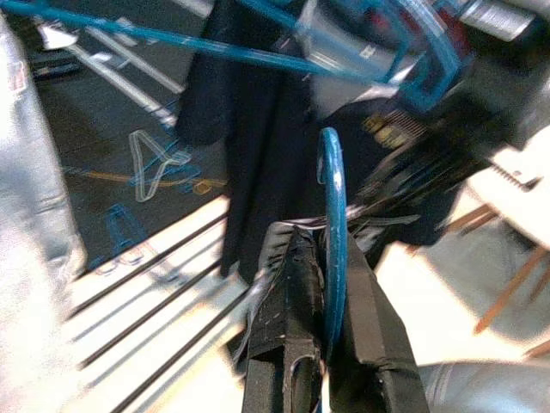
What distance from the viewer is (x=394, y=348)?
2.55 inches

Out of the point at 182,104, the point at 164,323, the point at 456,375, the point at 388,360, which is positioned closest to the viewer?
the point at 388,360

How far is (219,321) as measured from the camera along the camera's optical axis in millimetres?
885

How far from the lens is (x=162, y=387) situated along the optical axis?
76.4 centimetres

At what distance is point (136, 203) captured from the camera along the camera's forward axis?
1.054m

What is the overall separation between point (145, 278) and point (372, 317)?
36.63 inches

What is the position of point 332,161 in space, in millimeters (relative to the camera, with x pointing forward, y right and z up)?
(68, 10, 9)

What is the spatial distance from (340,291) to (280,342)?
0.014m

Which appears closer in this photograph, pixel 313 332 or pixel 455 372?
pixel 313 332

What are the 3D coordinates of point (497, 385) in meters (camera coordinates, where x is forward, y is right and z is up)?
(0.342, 0.214, -0.175)

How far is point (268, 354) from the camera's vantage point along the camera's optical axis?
0.063 meters

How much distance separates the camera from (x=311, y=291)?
0.074 meters

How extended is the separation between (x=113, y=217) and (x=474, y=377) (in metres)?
0.941

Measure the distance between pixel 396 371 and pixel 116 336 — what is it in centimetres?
88.0

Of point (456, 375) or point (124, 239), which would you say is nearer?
point (456, 375)

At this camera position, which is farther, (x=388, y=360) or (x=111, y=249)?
(x=111, y=249)

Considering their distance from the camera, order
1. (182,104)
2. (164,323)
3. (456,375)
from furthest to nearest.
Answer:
1. (164,323)
2. (182,104)
3. (456,375)

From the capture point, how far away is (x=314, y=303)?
7.2 centimetres

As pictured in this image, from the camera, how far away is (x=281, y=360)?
0.204 ft

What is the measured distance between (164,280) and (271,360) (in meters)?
0.920

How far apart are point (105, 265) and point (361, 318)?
965 mm

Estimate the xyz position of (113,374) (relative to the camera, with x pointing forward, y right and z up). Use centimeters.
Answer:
(75.3, -35.5, -36.1)

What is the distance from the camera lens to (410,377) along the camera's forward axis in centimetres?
6.2
